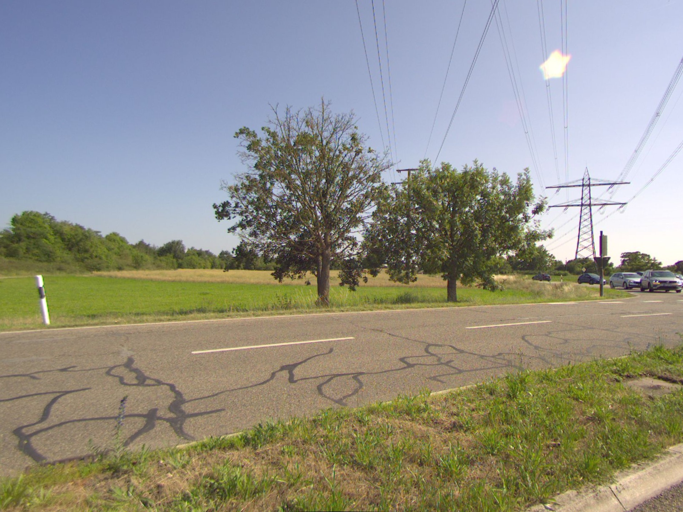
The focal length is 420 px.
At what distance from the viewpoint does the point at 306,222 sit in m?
15.9

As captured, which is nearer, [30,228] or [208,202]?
[208,202]

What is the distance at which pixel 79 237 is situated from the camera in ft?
249

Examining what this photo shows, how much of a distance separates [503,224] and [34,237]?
238ft

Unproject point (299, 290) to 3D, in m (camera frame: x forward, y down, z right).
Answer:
(32.10, 2.55, -3.17)

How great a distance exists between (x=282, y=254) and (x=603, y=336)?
10392 mm

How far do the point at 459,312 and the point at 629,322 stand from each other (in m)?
4.05

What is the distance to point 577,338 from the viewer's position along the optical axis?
8.04 m

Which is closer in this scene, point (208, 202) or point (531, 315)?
point (531, 315)

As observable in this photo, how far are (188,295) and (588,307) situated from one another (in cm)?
2130

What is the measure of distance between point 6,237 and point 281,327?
73018mm

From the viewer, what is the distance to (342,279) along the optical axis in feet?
54.5

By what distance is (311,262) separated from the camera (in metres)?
17.3

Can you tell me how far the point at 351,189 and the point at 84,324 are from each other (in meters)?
9.11

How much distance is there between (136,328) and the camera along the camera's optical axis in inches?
322

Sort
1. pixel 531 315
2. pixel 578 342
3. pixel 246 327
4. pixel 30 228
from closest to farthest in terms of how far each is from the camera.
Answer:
pixel 578 342 → pixel 246 327 → pixel 531 315 → pixel 30 228

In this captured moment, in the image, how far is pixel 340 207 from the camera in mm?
16352

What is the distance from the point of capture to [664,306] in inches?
573

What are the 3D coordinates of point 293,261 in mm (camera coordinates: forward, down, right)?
(16756, 222, -1900)

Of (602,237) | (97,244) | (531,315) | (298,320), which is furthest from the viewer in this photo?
(97,244)

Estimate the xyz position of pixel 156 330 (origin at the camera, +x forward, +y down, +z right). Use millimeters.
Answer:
(7949, 1353, -3502)

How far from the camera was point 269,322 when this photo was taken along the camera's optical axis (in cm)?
923

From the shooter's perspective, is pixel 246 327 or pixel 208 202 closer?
pixel 246 327
